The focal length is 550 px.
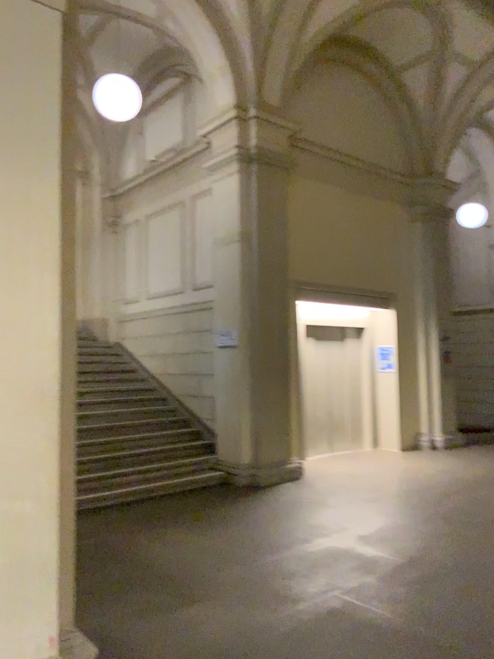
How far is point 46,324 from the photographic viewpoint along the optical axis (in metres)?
2.36

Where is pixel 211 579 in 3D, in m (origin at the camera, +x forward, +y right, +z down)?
(3.76, -0.25, 1.73)

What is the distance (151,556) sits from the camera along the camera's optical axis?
4.19m

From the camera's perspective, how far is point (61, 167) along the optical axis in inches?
96.3

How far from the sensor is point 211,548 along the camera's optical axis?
171 inches

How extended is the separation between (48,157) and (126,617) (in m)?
2.59

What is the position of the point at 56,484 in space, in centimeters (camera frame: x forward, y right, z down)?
(233, -82, 67)

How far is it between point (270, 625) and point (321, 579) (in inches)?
30.2

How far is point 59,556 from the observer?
2348 millimetres

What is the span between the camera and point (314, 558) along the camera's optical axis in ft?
13.5

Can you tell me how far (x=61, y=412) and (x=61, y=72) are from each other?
5.04ft

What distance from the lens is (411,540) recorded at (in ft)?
14.8

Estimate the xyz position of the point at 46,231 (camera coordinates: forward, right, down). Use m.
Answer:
(2.38, -0.88, -0.42)

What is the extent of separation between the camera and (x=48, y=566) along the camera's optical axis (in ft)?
7.60

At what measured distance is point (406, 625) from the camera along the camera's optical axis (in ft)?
10.2
